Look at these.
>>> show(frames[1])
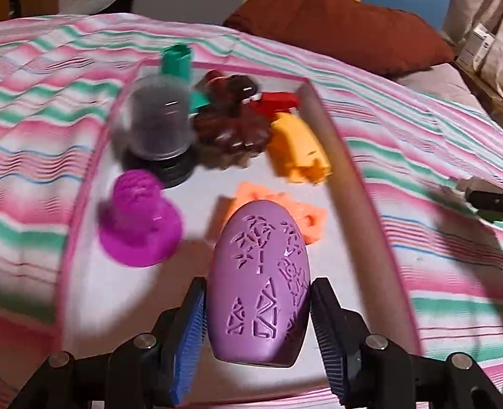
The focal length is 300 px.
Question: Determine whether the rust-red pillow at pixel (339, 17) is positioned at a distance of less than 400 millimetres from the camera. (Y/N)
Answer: N

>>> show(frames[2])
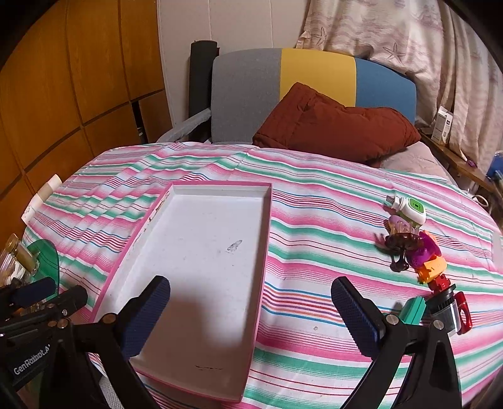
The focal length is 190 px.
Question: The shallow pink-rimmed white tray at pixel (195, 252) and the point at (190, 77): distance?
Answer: 1171 millimetres

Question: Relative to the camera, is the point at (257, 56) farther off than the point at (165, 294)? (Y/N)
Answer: Y

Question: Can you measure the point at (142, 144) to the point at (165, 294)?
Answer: 694 millimetres

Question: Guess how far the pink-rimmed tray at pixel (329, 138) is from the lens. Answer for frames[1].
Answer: 258 millimetres

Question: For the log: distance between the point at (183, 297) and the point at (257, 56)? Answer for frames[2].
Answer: 1061 millimetres

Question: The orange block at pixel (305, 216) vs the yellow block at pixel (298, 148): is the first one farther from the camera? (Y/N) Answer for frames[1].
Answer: N

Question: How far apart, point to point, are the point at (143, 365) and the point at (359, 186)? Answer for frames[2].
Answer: 469 millimetres

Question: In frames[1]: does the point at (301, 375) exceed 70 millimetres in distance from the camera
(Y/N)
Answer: Y

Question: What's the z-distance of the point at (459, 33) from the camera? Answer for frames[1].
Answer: 973 millimetres

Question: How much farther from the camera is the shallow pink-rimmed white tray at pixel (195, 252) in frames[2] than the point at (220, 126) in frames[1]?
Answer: 47 millimetres

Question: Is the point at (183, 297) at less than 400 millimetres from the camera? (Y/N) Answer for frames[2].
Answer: Y

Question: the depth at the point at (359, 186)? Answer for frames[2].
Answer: 360 millimetres

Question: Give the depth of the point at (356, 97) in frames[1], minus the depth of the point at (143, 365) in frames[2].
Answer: 238 millimetres

